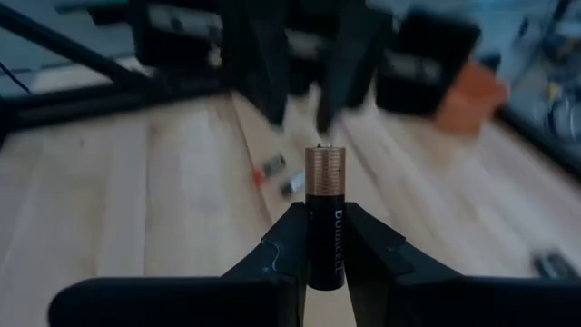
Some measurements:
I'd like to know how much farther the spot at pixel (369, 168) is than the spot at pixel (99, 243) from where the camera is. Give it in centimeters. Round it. Something like 8 cm.
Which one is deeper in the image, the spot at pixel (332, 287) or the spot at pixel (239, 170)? The spot at pixel (239, 170).
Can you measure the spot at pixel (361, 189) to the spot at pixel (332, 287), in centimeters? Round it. The distance is about 28 cm.
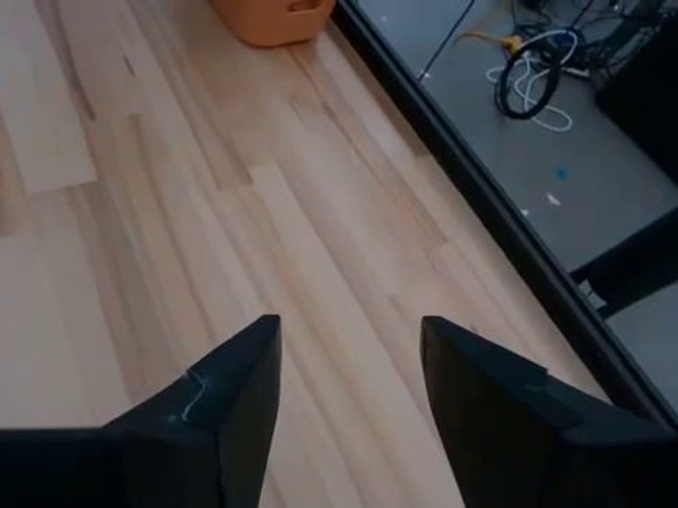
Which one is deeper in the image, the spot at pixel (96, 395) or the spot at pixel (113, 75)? The spot at pixel (113, 75).
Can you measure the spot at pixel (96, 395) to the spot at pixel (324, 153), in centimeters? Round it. The distance is about 23 cm.
